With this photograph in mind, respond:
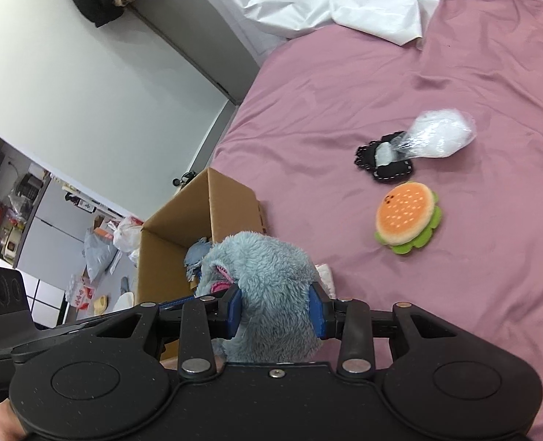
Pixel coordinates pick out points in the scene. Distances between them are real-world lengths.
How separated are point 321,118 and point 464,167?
0.216 metres

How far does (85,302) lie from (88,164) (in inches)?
53.07

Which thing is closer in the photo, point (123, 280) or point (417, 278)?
point (417, 278)

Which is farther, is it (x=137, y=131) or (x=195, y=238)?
(x=137, y=131)

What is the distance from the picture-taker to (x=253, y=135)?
0.464 metres

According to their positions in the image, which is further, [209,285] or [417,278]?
[417,278]

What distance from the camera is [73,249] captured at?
6.443ft

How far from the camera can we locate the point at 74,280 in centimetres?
177.9

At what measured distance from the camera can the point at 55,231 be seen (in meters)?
1.829

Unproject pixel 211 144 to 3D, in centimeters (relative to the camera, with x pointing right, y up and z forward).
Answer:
(-36.1, 45.4, 156.5)

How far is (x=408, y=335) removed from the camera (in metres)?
0.067

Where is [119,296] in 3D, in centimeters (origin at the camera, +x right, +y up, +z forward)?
(-98.9, -49.1, 152.9)

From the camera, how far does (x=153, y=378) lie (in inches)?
1.91

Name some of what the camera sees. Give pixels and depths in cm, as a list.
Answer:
- bed [398, 101]: 29.4 cm
- plush [266, 273]: 13.5 cm

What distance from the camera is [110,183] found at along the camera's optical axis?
1173 millimetres

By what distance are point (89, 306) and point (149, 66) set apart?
1838 mm

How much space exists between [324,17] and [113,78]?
1.136 m

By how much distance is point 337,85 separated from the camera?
0.384 m
